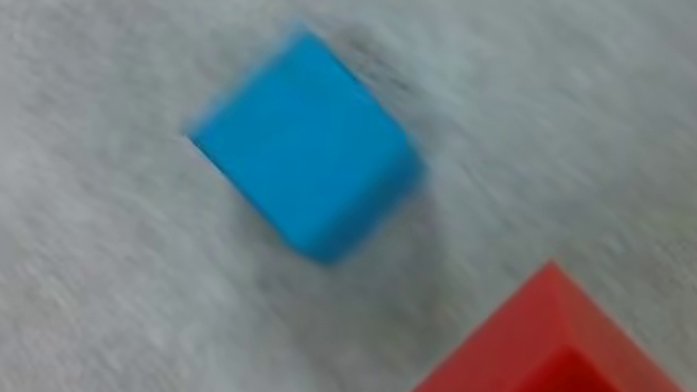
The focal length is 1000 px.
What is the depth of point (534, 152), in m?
0.276
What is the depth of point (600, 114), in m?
0.278
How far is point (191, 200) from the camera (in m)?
0.273
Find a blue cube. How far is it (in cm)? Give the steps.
Position in the image: (302, 139)
Edge pixels: (255, 205), (371, 95)
Apparent size = √((371 − 255)² + (205 − 95)²) = 160 px
Physical size ≈ 3.7 cm
Distance = focal length × physical size / apparent size = 1000 × 3.7 / 160 = 23.1 cm
